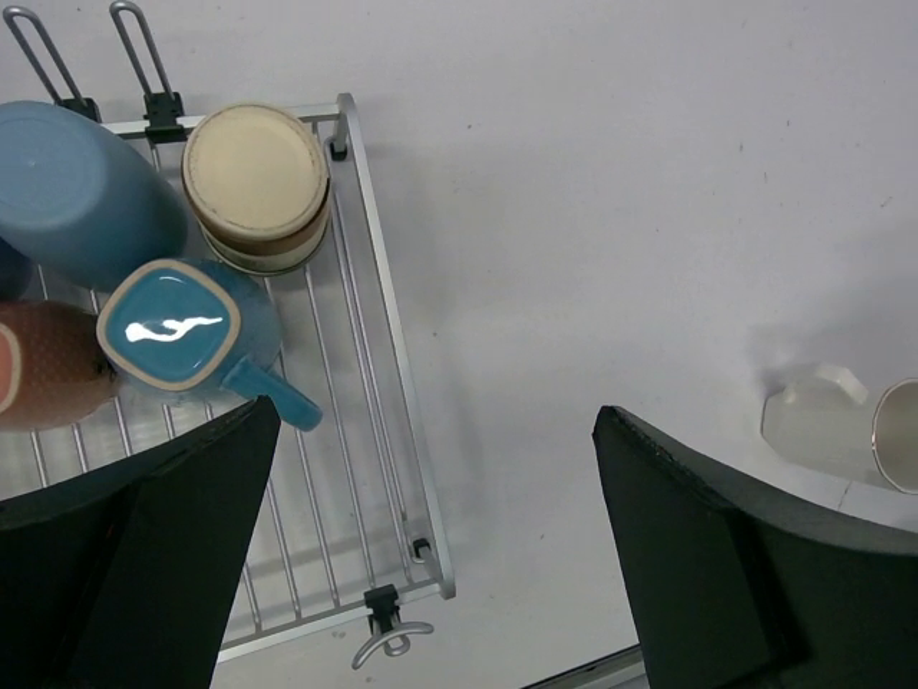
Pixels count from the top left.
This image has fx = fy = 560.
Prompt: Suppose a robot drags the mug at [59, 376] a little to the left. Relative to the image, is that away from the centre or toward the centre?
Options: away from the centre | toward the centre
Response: away from the centre

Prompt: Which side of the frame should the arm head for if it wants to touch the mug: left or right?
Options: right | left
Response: left

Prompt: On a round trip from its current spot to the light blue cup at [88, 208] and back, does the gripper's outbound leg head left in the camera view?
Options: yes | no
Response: yes

